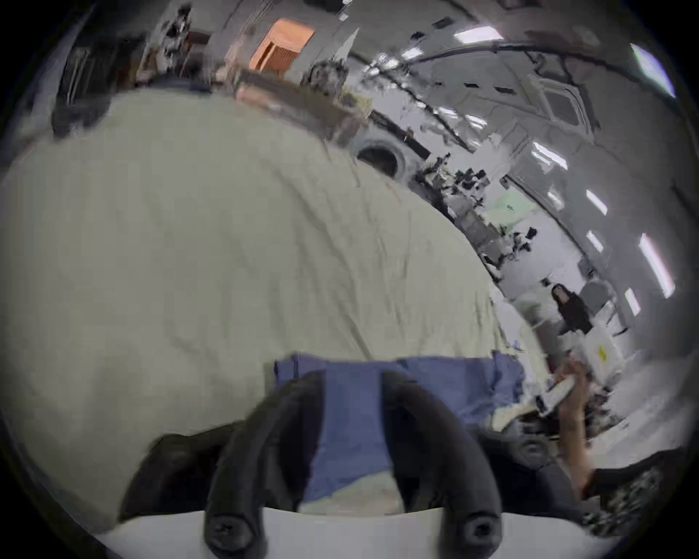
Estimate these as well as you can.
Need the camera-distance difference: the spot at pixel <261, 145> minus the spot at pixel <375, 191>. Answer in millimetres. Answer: -240
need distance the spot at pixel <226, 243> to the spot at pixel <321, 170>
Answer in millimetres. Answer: 339
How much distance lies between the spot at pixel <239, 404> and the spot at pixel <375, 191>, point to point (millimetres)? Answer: 614
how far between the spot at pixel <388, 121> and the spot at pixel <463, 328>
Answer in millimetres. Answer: 1403
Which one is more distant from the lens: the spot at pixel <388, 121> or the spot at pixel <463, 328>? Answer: spot at pixel <388, 121>
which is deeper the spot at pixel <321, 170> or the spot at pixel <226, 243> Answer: spot at pixel <321, 170>
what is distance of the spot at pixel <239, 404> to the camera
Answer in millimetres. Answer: 127
